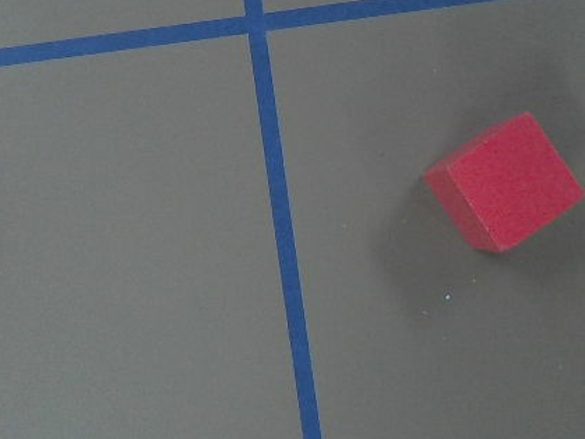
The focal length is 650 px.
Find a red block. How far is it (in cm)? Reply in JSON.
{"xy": [506, 185], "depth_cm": 30.7}
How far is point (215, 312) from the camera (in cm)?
35.5
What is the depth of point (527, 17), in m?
0.359
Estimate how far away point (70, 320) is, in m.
0.355
